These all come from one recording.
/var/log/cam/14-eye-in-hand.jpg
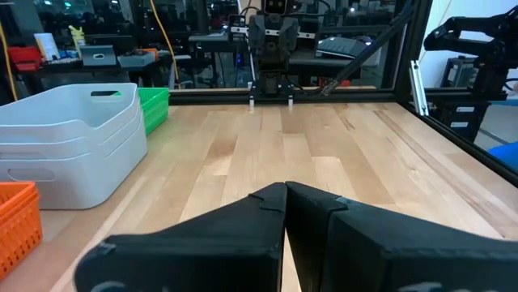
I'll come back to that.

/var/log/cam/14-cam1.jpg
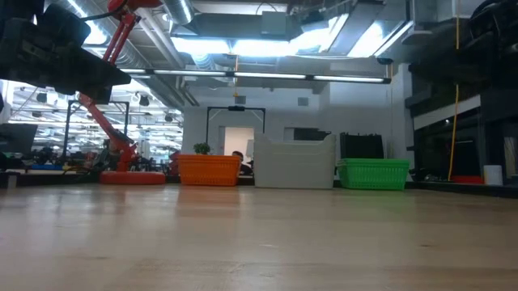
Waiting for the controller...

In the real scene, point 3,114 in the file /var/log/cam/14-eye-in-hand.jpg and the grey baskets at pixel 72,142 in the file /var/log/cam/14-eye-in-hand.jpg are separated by 139 mm, point to point.
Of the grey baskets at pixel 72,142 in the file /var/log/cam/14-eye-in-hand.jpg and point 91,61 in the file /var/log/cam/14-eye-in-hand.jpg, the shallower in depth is the grey baskets at pixel 72,142 in the file /var/log/cam/14-eye-in-hand.jpg.
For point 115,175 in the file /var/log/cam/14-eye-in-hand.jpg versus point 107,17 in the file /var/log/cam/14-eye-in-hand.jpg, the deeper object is point 107,17 in the file /var/log/cam/14-eye-in-hand.jpg.
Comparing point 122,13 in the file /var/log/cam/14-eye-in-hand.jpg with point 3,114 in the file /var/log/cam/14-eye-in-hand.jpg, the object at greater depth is point 122,13 in the file /var/log/cam/14-eye-in-hand.jpg.
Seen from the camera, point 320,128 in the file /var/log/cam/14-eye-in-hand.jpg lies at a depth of 588 mm.
